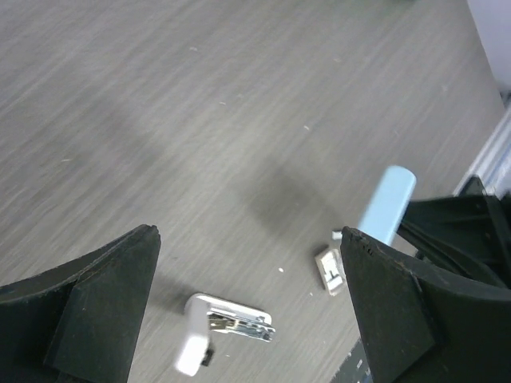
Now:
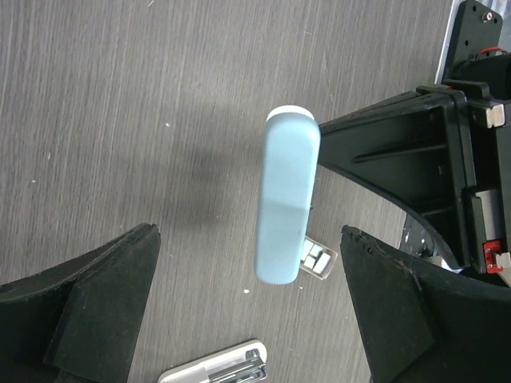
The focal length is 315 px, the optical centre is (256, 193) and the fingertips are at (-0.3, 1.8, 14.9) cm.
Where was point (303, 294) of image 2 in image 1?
[309, 299]
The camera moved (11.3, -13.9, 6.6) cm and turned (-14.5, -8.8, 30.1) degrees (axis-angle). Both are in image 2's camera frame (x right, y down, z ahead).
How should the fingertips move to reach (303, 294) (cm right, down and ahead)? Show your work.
Match in image 1: (309, 299)
Lens distortion: small
With the camera's turn undone = (309, 299) rotated by (14.5, 8.8, -30.1) degrees = (382, 169)
Shift in y = 169 - 294 = -125 px
Pixels from centre = 169 - 193 = -24 px
Depth = (focal length * move down - pixels from centre * move ahead) / shift = (315 * (-13.9) - (-24) * 6.6) / (-125) = (-4378.5 - (-158.4)) / (-125) = -4220.1 / (-125) = 33.8 cm
Right of the camera = (x - centre x) * depth / focal length = (303 - 256) * 33.8 / 315 = 5.0 cm
Down from the camera = (y - centre y) * depth / focal length = (294 - 193) * 33.8 / 315 = 10.8 cm
From the fingertips = (right, down, depth) - fingertips = (5.0, 10.8, 33.8) - (-0.3, 1.8, 14.9) = (5.3, 9.0, 18.9) cm
Between the fingers? no
